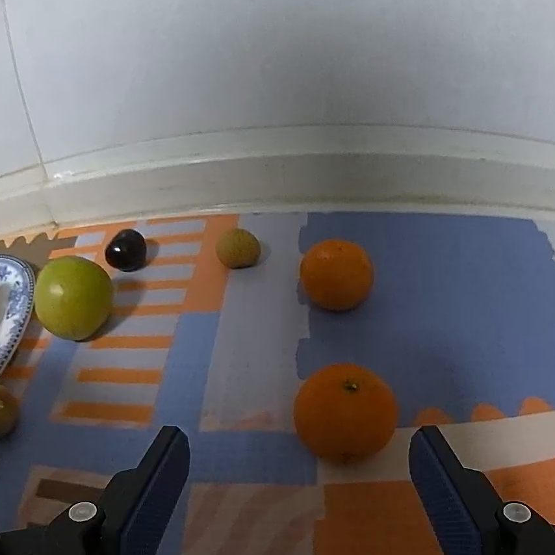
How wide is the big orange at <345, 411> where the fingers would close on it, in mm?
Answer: 40 mm
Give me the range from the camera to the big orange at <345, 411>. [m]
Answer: 0.143 m
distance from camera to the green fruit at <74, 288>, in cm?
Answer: 19.1 cm
